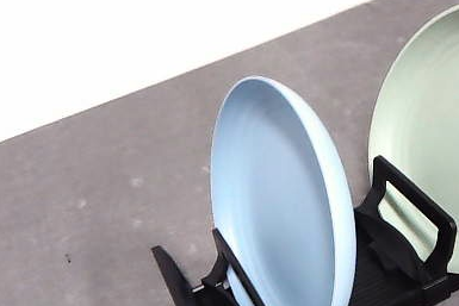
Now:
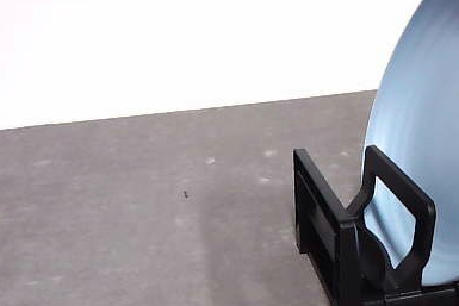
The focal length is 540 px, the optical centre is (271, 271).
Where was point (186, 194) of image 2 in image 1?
[68, 258]
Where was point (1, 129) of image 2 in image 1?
out of view
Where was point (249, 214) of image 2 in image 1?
[131, 274]
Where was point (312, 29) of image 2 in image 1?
[145, 16]
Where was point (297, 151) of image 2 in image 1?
[153, 249]
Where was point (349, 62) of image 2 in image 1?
[192, 38]
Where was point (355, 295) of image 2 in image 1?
out of view
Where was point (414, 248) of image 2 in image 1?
out of view
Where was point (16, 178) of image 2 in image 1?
out of view
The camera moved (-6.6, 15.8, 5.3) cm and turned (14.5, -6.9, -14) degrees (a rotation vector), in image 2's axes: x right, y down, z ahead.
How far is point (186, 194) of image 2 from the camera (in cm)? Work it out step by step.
In image 1: (68, 258)
Lens distortion: small
Without the rotation = (68, 258) rotated by (-14.5, 6.9, 14) degrees = (129, 353)
Disparity in y = 353 − 194 = 159 px
Pixels from centre = 353 − 271 = 82 px
Depth = (focal length × move down − pixels from centre × move ahead) / disparity = (540 × 15.8 − 82 × 5.3) / 159 = (8532 − 434.6) / 159 = 8097.4 / 159 = 50.9 cm
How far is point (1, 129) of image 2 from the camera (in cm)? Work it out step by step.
In image 1: out of view, so can't triangulate
Depth ≈ 71.6 cm
